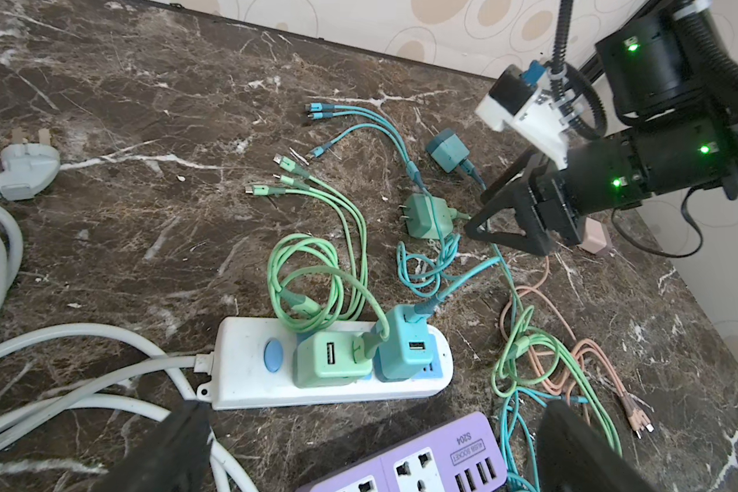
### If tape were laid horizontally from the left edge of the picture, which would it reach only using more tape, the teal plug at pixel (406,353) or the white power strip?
the teal plug

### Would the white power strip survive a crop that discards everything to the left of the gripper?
no

